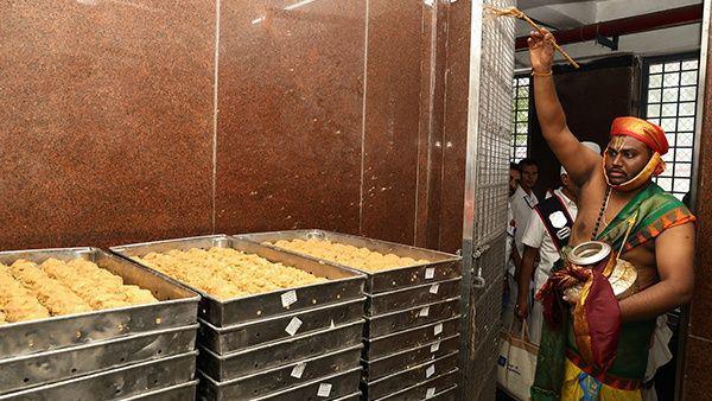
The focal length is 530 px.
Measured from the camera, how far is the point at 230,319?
1533 mm

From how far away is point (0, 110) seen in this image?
6.64ft

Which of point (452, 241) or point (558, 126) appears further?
point (452, 241)

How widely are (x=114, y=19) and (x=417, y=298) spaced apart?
1.77 metres

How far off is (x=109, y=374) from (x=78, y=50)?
4.86ft

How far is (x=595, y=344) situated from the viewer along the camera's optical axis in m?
2.36

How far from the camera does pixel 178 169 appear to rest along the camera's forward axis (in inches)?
99.9

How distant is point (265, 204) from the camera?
9.55 ft

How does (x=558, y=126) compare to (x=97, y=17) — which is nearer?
(x=97, y=17)

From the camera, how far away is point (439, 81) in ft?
12.7

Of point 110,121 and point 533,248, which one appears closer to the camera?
point 110,121

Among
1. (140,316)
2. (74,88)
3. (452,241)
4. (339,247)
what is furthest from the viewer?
(452,241)

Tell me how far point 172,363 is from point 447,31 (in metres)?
3.16

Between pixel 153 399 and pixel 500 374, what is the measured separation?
2.89m

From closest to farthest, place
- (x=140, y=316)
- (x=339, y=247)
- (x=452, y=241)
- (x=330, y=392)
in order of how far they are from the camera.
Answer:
(x=140, y=316), (x=330, y=392), (x=339, y=247), (x=452, y=241)

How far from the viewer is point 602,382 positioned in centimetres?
257

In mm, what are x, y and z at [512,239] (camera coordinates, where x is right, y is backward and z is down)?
(1426, -4816, 352)

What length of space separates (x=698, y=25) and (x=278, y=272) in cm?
546

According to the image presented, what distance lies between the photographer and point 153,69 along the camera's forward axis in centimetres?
242

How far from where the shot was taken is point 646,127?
2.60m

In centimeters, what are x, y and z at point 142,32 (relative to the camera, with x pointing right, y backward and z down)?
(-96, -238, -76)

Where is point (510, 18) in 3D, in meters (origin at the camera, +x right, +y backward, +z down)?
(0.99, -3.37, -1.16)

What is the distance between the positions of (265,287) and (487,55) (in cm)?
167
